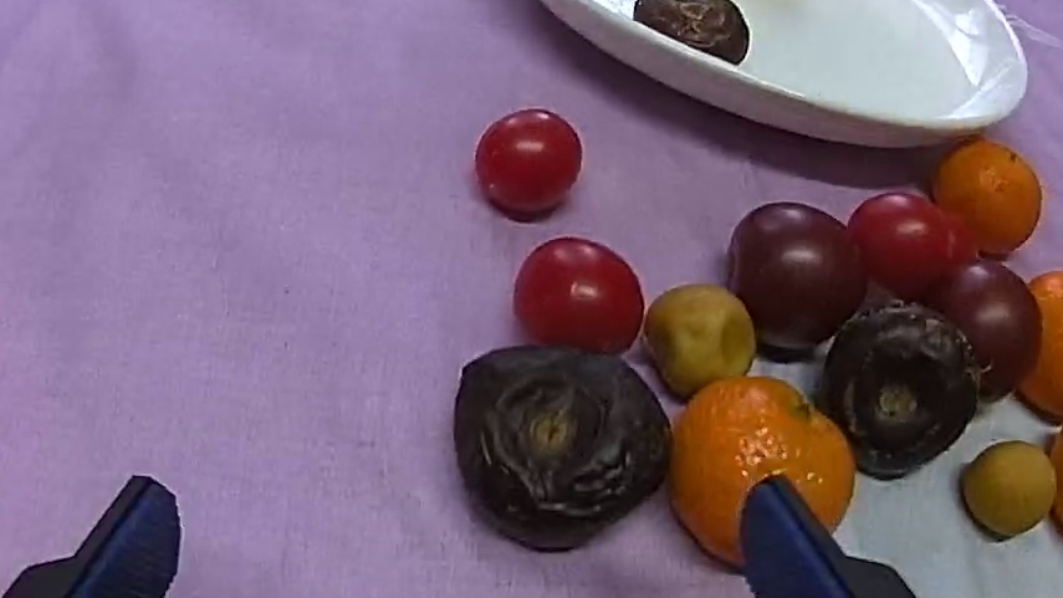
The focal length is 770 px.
If the camera pans right, does the white plate at pixel (879, 45) leave the frame earlier or later than whatever is at the centre right now?
later
If you tore the picture into two strips with a vertical tear separating the dark brown wrinkled fruit at pixel (562, 438) from the dark brown round fruit at pixel (796, 275), which strip would the dark brown round fruit at pixel (796, 275) be on, the left or right strip?
right
Viewing this photo the right way up, on which side of the dark brown wrinkled fruit at pixel (562, 438) does the dark brown round fruit at pixel (796, 275) appear: left or right?
right
